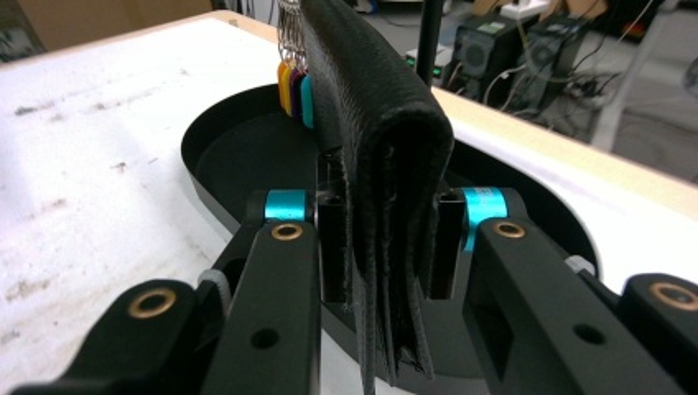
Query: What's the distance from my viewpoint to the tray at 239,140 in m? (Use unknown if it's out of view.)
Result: About 0.308 meters.
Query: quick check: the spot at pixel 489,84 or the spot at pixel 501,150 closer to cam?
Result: The spot at pixel 501,150.
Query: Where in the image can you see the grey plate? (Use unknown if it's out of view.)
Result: unknown
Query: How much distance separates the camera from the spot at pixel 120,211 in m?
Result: About 0.252 meters.
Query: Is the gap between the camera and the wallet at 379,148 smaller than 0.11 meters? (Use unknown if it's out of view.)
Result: Yep.
